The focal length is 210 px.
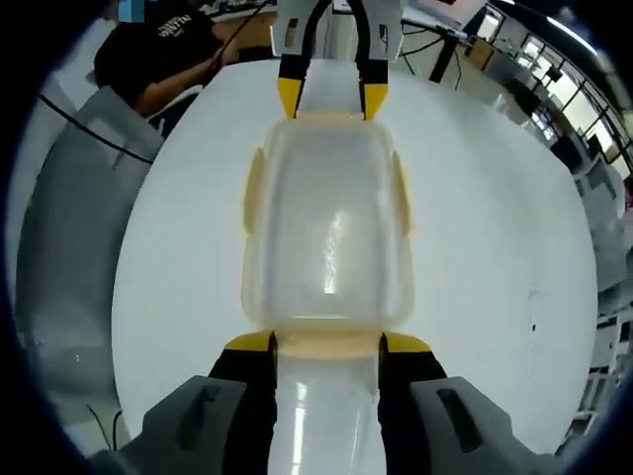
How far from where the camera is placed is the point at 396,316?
173 millimetres

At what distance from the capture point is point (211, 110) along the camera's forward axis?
255 millimetres

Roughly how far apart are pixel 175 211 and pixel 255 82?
26.7 cm

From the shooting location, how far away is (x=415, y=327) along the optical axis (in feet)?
0.575

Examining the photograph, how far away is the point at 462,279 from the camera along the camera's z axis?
191mm

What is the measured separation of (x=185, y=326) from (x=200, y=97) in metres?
0.380

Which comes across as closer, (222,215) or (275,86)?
(222,215)

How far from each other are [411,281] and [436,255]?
0.042 metres

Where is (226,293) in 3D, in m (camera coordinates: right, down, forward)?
(-0.091, 0.049, 0.177)

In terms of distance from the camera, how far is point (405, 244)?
19.8cm

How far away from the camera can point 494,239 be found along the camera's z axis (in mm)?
208

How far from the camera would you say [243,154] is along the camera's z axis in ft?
0.738

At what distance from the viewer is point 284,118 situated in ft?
0.807

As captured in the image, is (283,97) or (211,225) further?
(211,225)

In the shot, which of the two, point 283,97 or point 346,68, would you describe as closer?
point 283,97

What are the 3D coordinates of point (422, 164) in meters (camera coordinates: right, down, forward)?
(0.126, -0.097, 0.234)

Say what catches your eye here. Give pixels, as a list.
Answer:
- black shirt (158, 49)
- container (326, 228)
- grey chair (69, 246)

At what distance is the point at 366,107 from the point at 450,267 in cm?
18.0
